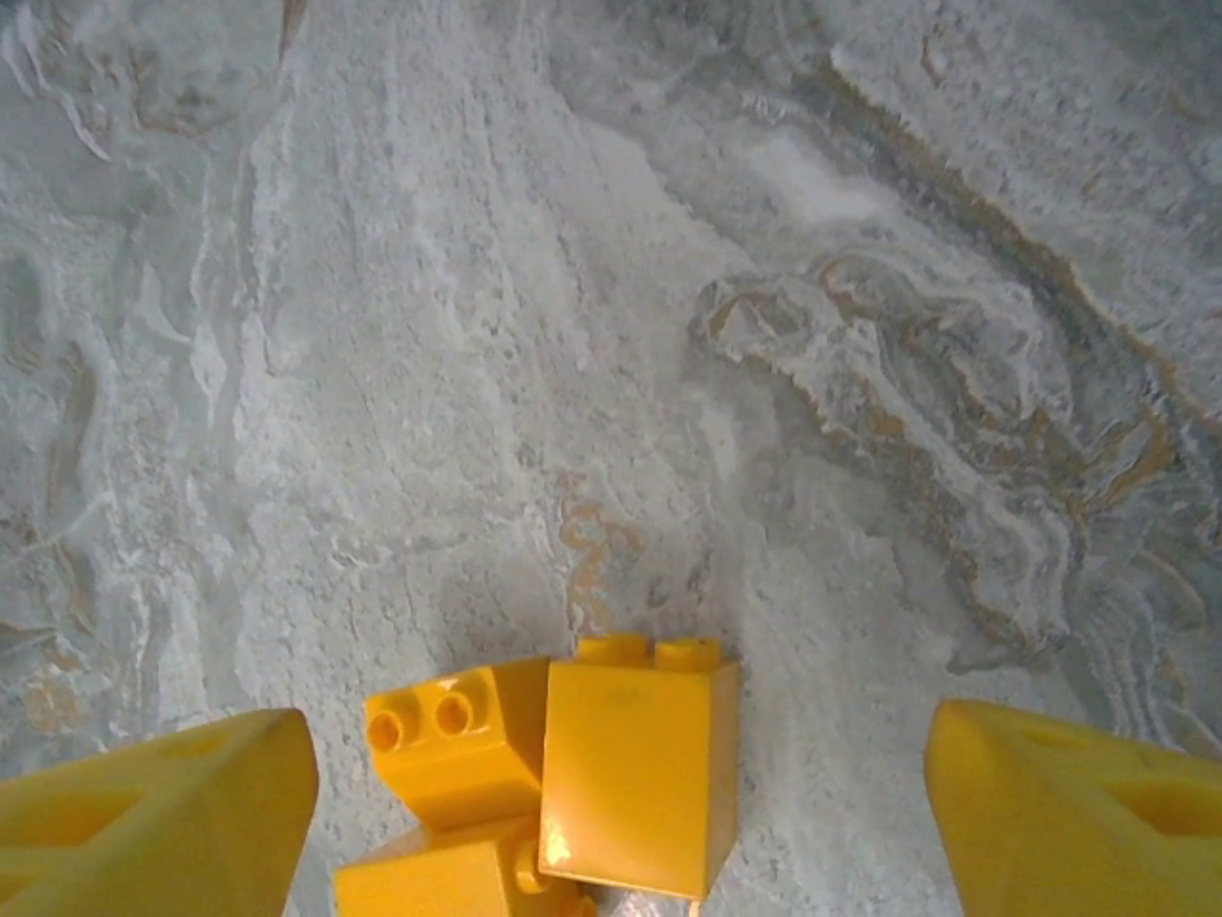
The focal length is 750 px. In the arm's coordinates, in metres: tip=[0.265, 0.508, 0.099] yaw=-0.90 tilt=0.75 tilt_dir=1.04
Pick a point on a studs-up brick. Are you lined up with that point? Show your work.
Studs-up brick: pixel (642, 725)
Spot straight below the gripper: (699, 712)
Error right in the picture ≈ -0.011 m
Error up in the picture ≈ -0.003 m
Picture right, in the arm's axes = (cos(yaw), sin(yaw)) = (cos(-0.90), sin(-0.90)) = (0.622, -0.783)
Picture up, in the arm's axes = (-sin(yaw), cos(yaw)) = (0.783, 0.622)
Move = error right × picture right + error up × picture up = -0.011 × (0.622, -0.783) + (-0.003) × (0.783, 0.622) = (-0.009, 0.007) m
Target = tip + move = (0.265, 0.508) + (-0.009, 0.007) = (0.256, 0.515) m
Length of the move = √((-0.009)² + 0.007²) = 0.011 m
Lined up (within 0.02 m)? 0.011 < 0.02, so yes
